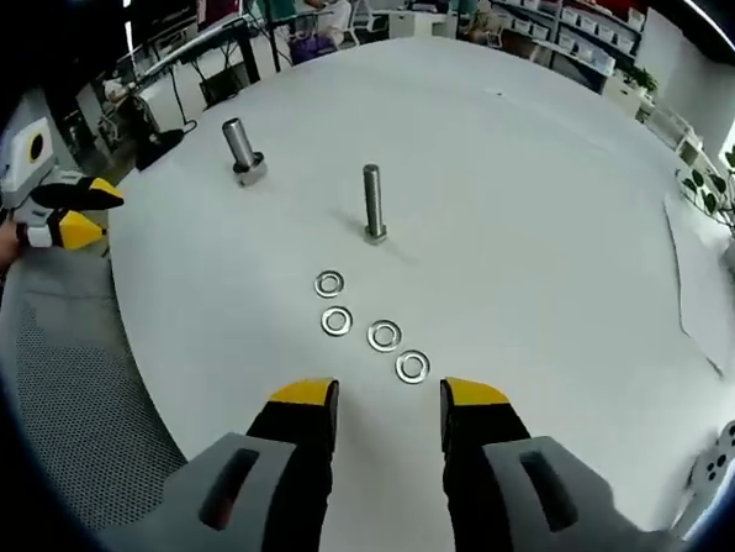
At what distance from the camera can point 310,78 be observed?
0.40 metres

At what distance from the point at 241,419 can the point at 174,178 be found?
32.2 cm

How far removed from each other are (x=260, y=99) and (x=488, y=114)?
38.6cm

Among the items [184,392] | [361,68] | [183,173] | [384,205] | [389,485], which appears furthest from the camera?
[361,68]

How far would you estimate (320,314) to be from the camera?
0.16 m

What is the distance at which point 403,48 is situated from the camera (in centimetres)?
50.5

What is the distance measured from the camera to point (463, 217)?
0.19 metres

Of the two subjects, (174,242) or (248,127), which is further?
(248,127)

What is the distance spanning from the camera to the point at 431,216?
0.19 metres

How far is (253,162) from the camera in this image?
0.22 meters

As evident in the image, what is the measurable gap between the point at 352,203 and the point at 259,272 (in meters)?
0.09

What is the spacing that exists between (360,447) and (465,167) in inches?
9.55

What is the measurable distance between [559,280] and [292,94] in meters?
0.46

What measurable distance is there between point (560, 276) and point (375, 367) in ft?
0.50

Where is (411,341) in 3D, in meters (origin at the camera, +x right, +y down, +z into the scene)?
(0.026, 0.039, 0.149)

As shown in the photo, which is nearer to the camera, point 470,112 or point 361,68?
point 470,112

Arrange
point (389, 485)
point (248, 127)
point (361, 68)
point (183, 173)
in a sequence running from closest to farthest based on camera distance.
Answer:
point (389, 485), point (183, 173), point (248, 127), point (361, 68)

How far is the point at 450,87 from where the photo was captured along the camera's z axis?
333 mm

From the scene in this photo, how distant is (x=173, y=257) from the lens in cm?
19.7

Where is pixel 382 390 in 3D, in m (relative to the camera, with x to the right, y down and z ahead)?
(0.008, 0.064, 0.136)

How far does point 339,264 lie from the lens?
178 millimetres

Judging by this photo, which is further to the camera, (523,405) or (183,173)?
(183,173)

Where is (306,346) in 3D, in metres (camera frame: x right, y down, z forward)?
(-0.037, 0.043, 0.152)
